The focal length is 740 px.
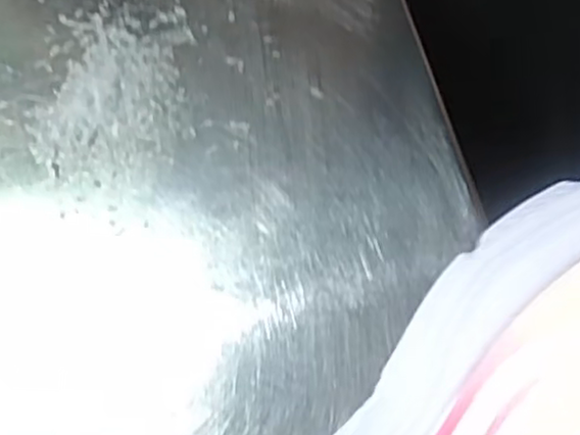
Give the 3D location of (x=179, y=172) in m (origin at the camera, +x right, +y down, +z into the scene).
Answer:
(-0.041, -0.017, 0.288)

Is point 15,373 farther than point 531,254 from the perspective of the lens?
Yes

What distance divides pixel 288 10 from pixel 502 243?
0.166 metres

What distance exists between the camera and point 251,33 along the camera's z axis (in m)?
0.302

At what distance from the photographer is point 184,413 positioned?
0.860 feet

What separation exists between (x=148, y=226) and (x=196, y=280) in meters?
0.028

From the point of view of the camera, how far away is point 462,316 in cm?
17.6

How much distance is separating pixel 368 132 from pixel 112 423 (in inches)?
5.58

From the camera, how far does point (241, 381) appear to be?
0.863 feet

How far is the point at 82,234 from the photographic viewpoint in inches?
11.27

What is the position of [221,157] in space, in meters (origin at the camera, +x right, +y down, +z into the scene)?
(-0.026, -0.023, 0.288)

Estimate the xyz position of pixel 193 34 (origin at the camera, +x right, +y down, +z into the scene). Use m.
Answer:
(-0.038, -0.073, 0.306)

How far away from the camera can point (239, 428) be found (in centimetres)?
25.7

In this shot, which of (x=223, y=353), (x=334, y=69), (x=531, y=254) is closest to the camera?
(x=531, y=254)

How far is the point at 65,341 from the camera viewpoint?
275 millimetres

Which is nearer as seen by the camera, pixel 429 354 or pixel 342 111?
pixel 429 354

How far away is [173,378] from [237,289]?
39 millimetres

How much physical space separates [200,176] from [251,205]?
0.023 m

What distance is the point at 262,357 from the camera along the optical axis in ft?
0.869

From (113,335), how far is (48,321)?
2.5 cm

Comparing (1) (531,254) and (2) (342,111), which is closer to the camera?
(1) (531,254)

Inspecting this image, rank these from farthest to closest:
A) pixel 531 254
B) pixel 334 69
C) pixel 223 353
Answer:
pixel 334 69, pixel 223 353, pixel 531 254

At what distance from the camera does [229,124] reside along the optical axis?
0.292 metres
